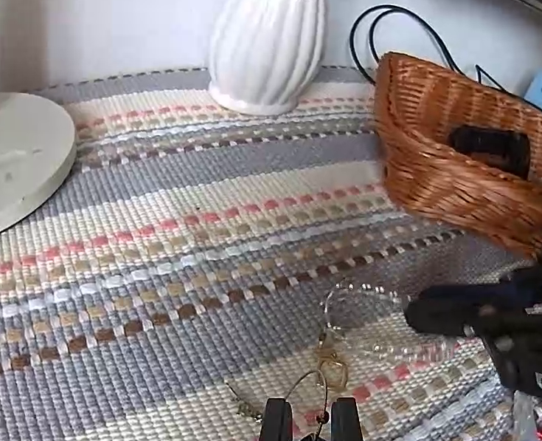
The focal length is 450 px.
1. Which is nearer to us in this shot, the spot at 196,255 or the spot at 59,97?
That's the spot at 196,255.
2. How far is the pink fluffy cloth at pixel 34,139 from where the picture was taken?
I don't see a pink fluffy cloth.
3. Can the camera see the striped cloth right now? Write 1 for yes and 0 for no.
1
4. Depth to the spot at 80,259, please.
8.2 inches.
